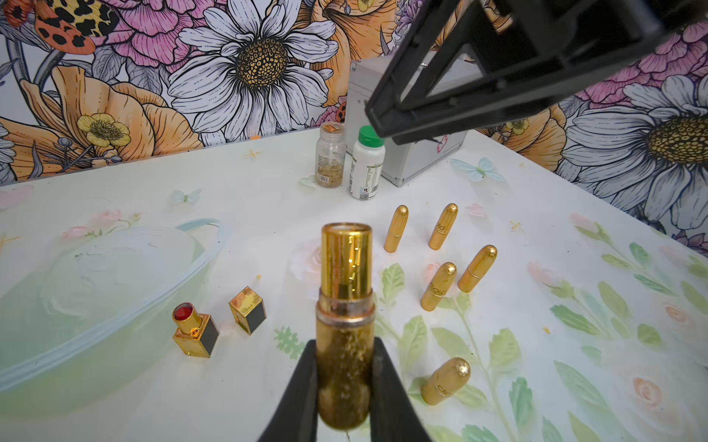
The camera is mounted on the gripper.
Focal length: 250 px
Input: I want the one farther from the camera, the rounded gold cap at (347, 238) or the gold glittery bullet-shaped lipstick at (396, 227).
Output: the gold glittery bullet-shaped lipstick
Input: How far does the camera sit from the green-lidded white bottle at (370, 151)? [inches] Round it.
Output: ~15in
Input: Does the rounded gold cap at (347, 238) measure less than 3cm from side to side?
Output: yes
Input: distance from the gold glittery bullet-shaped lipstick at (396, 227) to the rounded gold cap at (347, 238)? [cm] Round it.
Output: ~26cm
